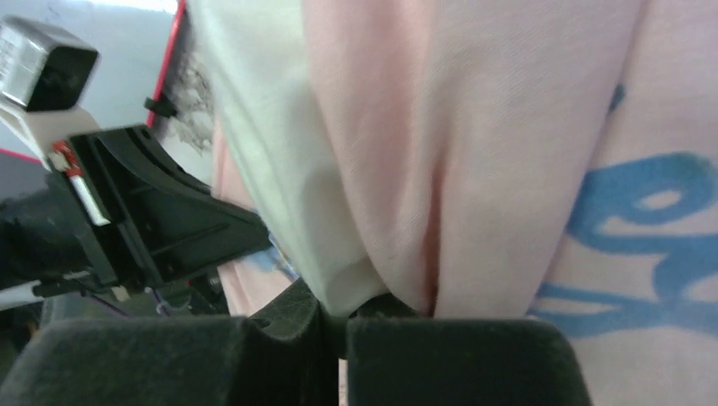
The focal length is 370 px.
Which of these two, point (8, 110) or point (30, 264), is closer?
point (8, 110)

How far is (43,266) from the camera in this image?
0.731 feet

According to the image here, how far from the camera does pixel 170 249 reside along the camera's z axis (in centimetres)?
23.3

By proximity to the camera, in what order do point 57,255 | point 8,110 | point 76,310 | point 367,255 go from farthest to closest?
1. point 76,310
2. point 57,255
3. point 8,110
4. point 367,255

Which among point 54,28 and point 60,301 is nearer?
point 54,28

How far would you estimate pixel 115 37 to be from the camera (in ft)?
1.333

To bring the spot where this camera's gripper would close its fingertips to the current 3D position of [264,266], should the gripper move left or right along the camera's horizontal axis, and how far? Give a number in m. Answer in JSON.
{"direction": "left", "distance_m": 0.064}

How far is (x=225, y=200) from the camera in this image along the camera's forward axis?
24.4 cm

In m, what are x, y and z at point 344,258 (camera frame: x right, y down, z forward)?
(-0.004, 0.014, 0.097)

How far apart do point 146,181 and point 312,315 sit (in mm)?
184

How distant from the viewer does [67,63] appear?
20.1 centimetres

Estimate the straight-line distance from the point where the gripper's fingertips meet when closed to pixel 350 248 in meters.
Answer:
0.052

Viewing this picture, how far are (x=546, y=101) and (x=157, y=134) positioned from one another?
0.513 m

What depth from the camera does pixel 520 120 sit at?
0.102 metres

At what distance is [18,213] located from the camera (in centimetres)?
21.7

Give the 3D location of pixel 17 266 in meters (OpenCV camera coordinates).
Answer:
(-0.208, 0.037, 0.220)

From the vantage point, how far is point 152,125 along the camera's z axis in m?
0.493

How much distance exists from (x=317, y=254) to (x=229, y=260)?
17.2 centimetres

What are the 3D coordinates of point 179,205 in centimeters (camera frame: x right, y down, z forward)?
(-11.5, 0.0, 23.0)

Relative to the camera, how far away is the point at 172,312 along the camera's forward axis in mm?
511

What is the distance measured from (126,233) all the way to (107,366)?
0.730 ft

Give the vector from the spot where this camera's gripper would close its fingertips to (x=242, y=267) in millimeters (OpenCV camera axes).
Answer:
(-81, 27, 117)

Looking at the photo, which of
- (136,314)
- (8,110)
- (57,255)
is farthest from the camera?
(136,314)

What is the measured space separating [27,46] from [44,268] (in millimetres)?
129

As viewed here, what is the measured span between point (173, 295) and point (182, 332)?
537 mm

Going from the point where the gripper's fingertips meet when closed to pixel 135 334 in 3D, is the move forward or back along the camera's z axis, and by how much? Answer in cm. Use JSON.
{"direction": "back", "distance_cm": 11.6}

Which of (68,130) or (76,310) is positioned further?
(76,310)
